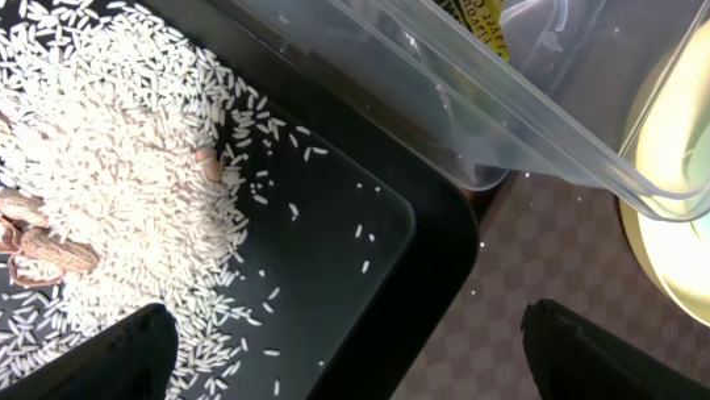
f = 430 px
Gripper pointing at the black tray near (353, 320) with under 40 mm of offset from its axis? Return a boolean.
false
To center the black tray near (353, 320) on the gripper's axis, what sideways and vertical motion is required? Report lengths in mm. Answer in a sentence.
You'd move 4 mm to the right and 80 mm down.
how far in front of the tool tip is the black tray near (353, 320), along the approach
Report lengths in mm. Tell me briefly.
Looks like 82 mm.
